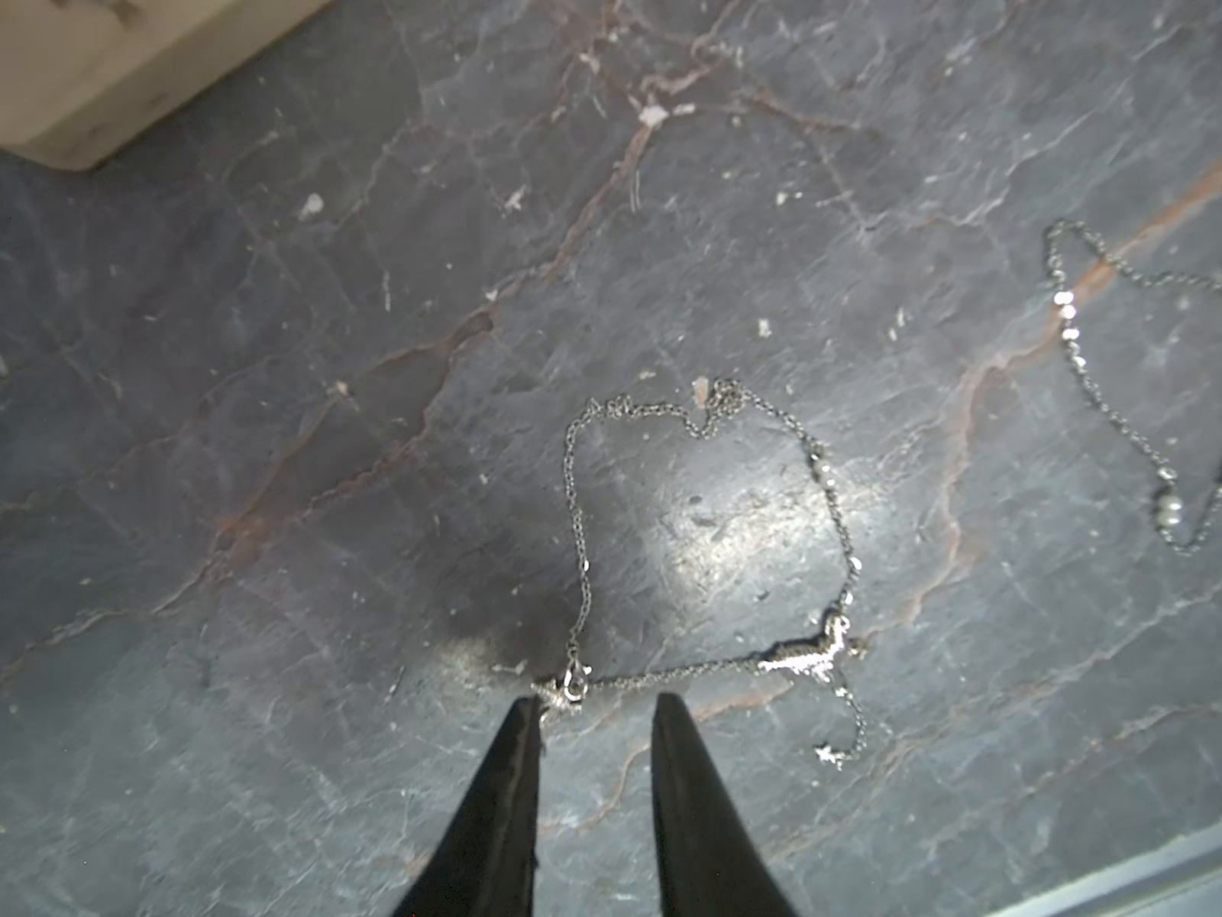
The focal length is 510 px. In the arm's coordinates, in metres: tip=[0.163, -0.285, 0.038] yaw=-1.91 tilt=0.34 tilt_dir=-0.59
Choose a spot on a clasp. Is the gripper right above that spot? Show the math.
Clasp: pixel (573, 685)
Going straight down, the gripper lands at: (583, 656)
Offset right in the image ≈ -0.003 m
Offset up in the image ≈ -0.007 m
Image right, in the arm's axes = (cos(yaw), sin(yaw)) = (cos(-1.91), sin(-1.91)) = (-0.333, -0.943)
Image up, in the arm's axes = (-sin(yaw), cos(yaw)) = (0.943, -0.333)
Move = offset right · image right + offset up · image up = -0.003 · (-0.333, -0.943) + (-0.007) · (0.943, -0.333) = (-0.006, 0.005) m
New position = tip + move = (0.163, -0.285) + (-0.006, 0.005) = (0.157, -0.280) m
Length of the move = √((-0.006)² + 0.005²) = 0.008 m
Lined up (within 0.02 m)? 0.008 < 0.02, so yes
